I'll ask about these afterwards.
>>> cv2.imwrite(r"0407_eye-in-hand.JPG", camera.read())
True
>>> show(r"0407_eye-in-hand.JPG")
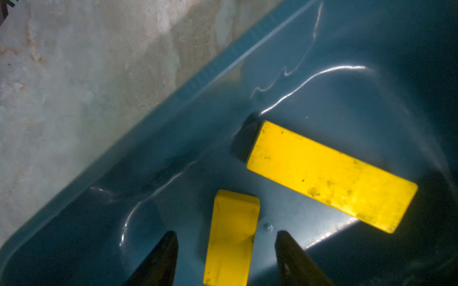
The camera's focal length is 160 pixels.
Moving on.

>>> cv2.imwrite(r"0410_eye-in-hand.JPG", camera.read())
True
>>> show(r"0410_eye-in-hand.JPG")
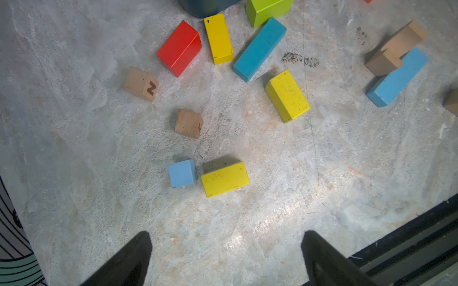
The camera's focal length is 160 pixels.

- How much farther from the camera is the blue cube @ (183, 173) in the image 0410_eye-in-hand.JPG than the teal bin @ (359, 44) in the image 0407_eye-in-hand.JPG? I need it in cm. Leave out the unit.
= 12
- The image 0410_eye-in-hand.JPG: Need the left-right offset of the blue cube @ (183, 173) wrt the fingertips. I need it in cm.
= left by 6
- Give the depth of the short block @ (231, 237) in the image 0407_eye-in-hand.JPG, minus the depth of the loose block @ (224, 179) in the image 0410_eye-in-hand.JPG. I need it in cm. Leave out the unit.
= -10
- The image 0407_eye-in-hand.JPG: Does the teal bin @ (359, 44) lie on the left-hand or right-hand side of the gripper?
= right
